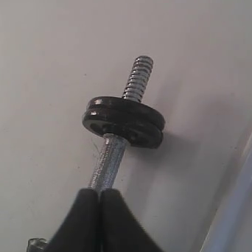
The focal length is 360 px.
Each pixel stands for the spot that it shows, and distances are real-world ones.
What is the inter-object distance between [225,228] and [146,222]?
0.082 meters

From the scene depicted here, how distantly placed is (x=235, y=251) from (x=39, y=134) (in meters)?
0.289

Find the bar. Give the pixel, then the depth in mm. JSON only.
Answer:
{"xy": [107, 161], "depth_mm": 381}

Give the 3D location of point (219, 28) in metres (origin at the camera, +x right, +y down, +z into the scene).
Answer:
(0.129, -0.137, 0.524)

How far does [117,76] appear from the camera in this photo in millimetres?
526

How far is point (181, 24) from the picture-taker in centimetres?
54.6

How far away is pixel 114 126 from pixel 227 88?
0.175m

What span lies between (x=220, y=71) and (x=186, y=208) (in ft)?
0.615

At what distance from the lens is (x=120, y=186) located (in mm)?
440

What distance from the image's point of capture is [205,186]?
0.416m

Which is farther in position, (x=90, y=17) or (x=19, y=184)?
(x=90, y=17)

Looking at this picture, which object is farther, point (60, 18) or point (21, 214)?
point (60, 18)

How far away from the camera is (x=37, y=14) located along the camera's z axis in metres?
0.645

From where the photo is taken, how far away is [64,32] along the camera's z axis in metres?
0.602

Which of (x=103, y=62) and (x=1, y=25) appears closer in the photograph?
(x=103, y=62)

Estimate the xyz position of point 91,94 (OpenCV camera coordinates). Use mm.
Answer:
(-49, -45, 521)

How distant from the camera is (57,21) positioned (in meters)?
0.621

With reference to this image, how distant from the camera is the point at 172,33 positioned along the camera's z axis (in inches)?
21.30
